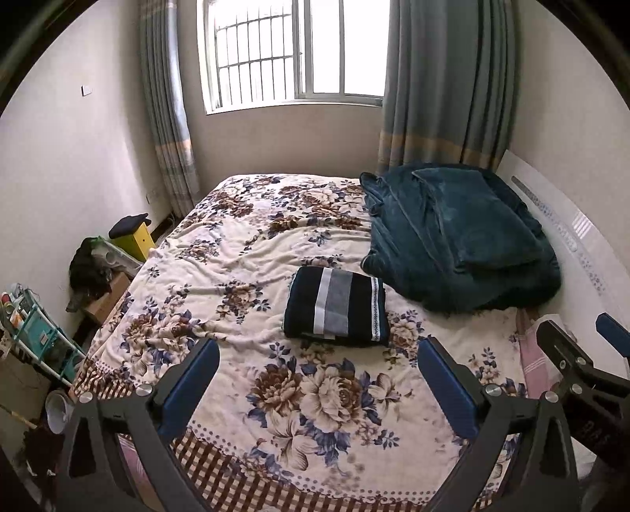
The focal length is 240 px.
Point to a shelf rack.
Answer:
(36,335)

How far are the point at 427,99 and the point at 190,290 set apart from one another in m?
1.665

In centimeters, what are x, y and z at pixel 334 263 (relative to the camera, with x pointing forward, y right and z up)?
(93.2, 6.2, 0.5)

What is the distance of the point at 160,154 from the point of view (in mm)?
1620

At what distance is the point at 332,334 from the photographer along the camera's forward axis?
2.154ft

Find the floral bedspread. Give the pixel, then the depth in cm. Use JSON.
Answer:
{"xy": [243, 251], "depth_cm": 98.6}

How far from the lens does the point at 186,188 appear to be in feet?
6.108

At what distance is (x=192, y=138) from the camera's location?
5.621 feet

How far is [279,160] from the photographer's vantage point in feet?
5.867

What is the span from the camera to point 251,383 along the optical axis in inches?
23.36

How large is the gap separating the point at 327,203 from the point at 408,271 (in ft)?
2.012

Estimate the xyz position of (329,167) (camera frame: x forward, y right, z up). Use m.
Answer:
(1.764, 0.088, 0.747)

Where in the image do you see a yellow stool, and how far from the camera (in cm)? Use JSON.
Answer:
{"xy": [134, 236], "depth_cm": 135.7}

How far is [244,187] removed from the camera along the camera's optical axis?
1.449 meters

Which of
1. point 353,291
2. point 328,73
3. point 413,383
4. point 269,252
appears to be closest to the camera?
point 413,383

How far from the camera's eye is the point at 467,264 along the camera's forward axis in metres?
0.716

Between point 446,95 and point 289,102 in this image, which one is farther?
point 289,102

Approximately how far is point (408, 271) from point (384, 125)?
1049mm

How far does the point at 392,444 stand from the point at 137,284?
1.145 meters

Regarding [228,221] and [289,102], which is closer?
[228,221]
